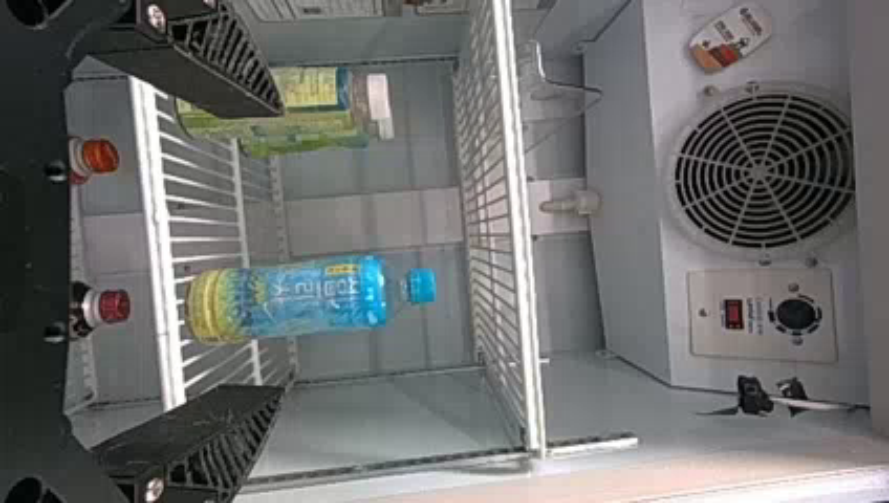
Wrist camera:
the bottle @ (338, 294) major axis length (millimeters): 207
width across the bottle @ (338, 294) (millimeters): 59
